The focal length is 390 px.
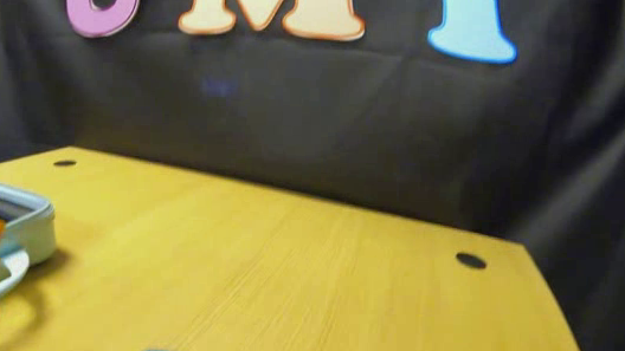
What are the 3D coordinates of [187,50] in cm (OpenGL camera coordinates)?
(-24.9, 31.3, -74.9)

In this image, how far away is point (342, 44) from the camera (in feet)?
2.326

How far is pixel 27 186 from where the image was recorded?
0.596 m

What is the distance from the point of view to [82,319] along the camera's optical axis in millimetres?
306

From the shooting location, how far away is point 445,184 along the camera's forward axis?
74.8cm

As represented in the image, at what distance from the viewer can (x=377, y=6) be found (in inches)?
27.03

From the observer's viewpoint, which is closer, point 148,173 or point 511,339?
point 511,339

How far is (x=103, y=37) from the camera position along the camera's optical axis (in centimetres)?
76.3

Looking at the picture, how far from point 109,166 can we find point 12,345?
0.604 meters

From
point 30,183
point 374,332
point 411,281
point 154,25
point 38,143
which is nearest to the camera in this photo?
point 374,332

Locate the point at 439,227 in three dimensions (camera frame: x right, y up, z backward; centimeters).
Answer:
(26.3, -11.0, -74.0)

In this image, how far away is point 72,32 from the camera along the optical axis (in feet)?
2.523

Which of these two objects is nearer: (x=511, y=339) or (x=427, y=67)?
(x=511, y=339)

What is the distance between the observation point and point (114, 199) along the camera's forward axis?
1.992ft

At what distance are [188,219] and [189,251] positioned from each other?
10.9 cm

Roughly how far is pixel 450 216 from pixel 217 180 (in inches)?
19.68

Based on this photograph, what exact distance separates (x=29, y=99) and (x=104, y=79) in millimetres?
303

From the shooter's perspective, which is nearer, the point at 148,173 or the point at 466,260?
the point at 466,260

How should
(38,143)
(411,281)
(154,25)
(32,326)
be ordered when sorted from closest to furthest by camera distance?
(32,326) < (411,281) < (154,25) < (38,143)

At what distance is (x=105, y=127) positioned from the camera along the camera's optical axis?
831 mm

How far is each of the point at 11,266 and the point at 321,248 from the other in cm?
42.2

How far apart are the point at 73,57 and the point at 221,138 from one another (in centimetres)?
47.3

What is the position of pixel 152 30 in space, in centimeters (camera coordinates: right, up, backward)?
(-33.1, 38.2, -74.3)
